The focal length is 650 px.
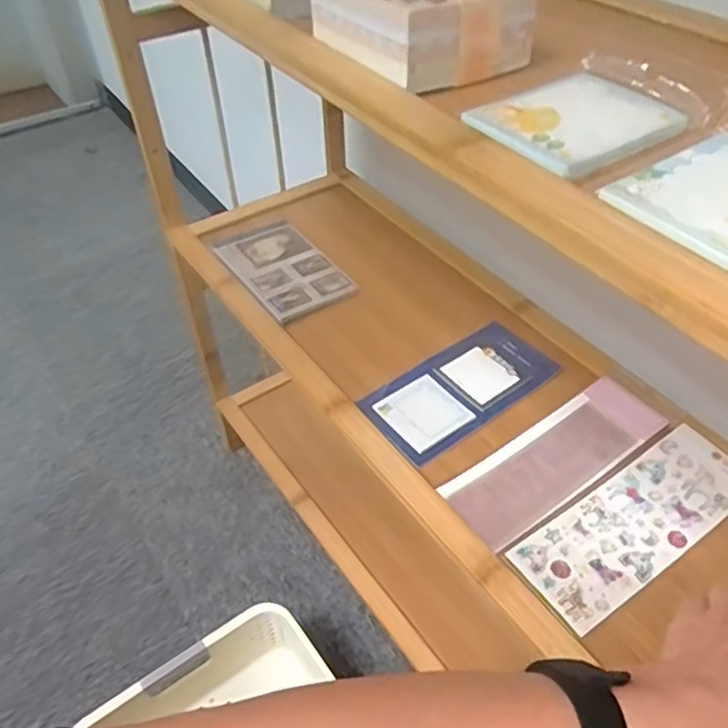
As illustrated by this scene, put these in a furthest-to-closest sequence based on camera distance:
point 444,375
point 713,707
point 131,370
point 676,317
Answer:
1. point 131,370
2. point 444,375
3. point 713,707
4. point 676,317

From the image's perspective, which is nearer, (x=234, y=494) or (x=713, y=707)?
(x=713, y=707)

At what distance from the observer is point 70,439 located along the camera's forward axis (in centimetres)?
99.4

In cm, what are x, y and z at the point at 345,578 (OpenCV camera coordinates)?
(-2.3, 27.3, 81.3)

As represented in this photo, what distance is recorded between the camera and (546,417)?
513 millimetres

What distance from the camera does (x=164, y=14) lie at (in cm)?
56.7

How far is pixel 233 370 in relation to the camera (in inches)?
42.06

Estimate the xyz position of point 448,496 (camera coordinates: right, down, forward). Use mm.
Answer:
(62, 97, 469)

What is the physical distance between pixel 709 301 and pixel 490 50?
184 mm

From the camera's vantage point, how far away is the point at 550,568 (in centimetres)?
42.7

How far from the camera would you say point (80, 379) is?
1.061 metres

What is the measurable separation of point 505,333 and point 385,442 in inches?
6.48

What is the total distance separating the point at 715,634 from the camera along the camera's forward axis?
13.25 inches

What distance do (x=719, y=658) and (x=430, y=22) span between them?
337 mm

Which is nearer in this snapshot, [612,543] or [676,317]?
[676,317]

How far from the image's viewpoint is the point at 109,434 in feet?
3.257

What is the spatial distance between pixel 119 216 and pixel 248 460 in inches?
29.15

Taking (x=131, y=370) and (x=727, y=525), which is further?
(x=131, y=370)

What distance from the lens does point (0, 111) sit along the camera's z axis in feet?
5.000

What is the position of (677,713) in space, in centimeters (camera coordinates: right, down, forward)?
(13.8, 15.4, 27.6)

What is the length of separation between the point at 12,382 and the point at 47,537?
0.325 meters

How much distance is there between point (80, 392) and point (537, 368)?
0.781m

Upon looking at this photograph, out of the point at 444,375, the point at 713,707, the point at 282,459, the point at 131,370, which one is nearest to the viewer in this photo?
the point at 713,707
